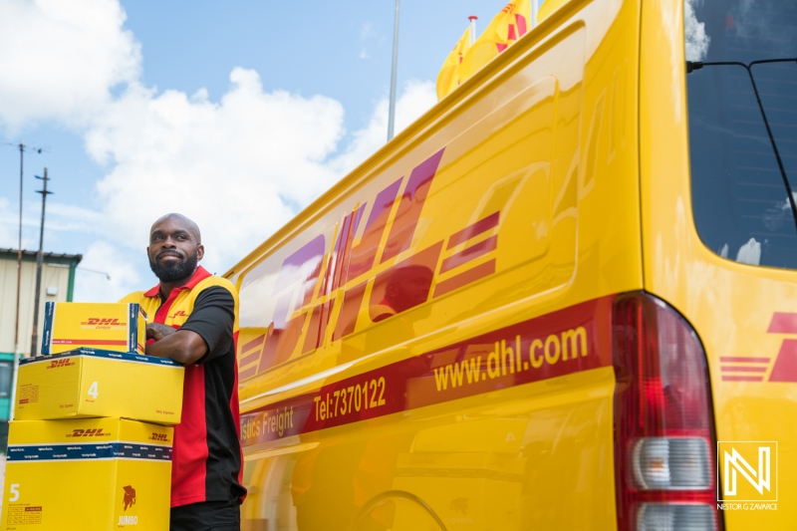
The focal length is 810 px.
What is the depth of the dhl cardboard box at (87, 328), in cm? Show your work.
Edges: (43, 328), (145, 329)
Actual span ≈ 38.1 cm
Span in the image = √((145 - 43)² + (329 - 328)²) = 102 px
Depth = focal length · actual span / span in the image = 810 · 38.1 / 102 = 302.6 cm
